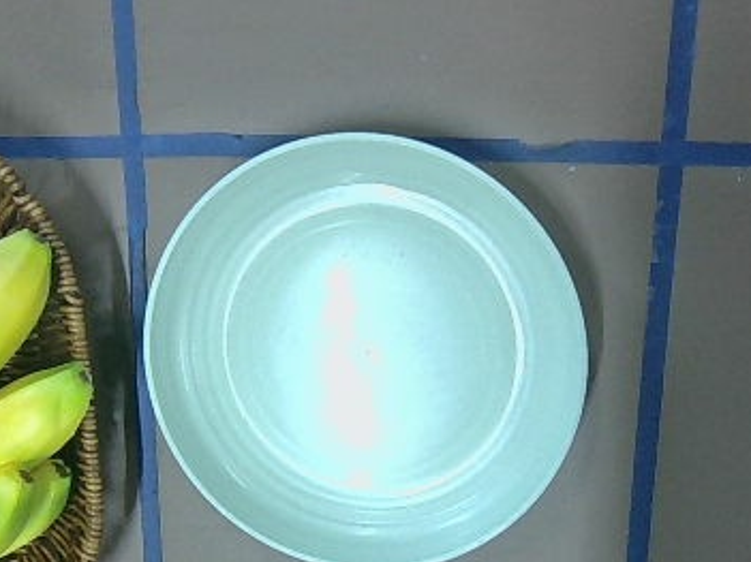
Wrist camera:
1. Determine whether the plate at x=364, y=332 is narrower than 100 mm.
no
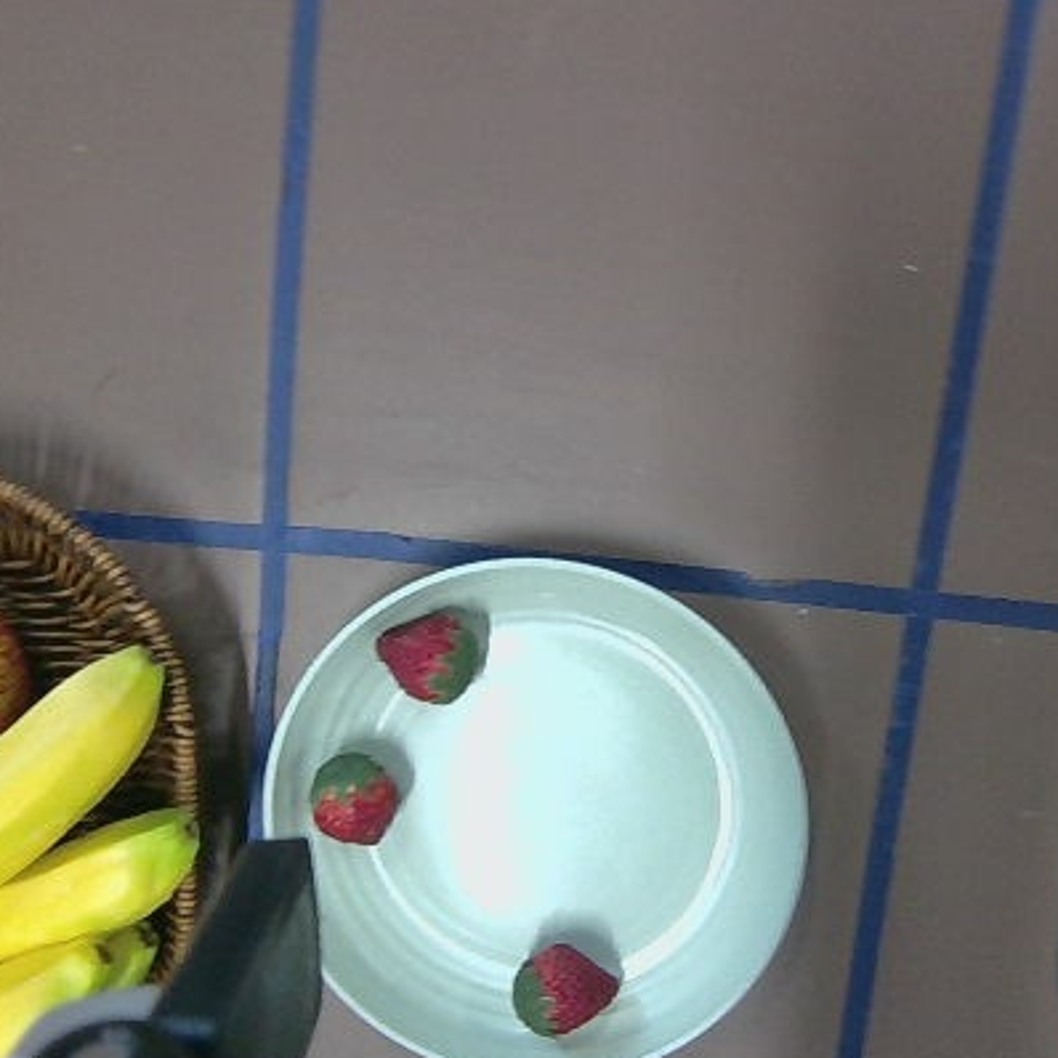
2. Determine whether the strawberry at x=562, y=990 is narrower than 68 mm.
yes
